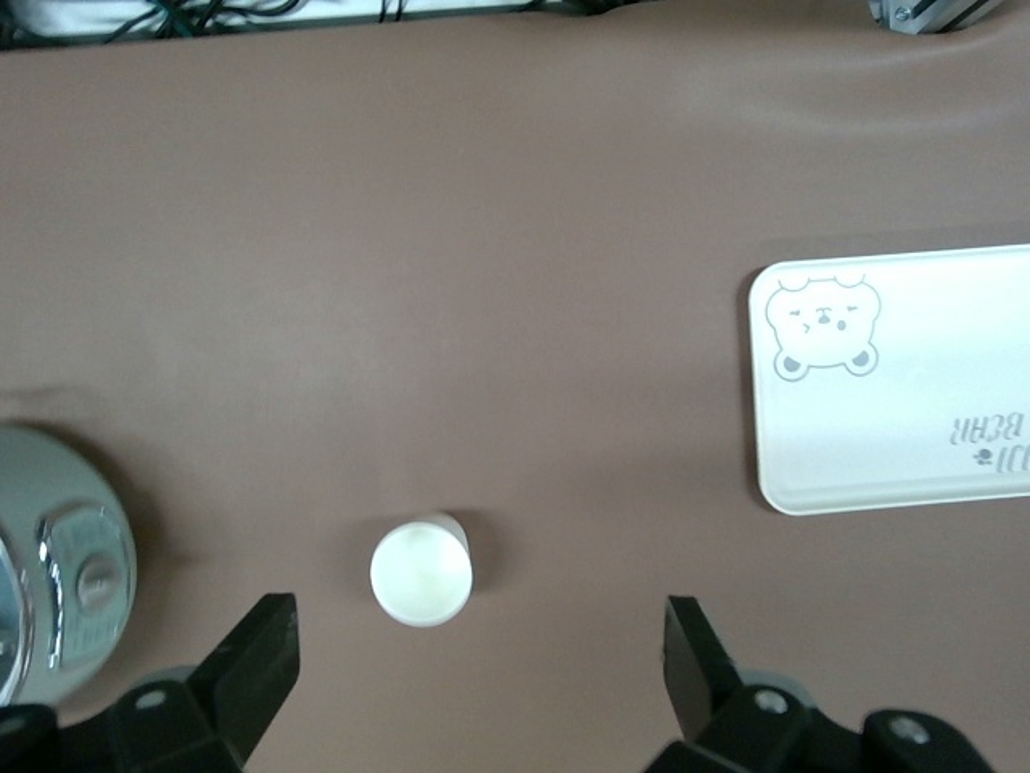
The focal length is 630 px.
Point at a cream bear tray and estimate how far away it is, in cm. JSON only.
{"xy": [892, 361], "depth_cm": 54.9}
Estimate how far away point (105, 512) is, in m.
0.50
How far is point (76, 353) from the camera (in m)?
0.55
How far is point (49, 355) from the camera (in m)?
0.55
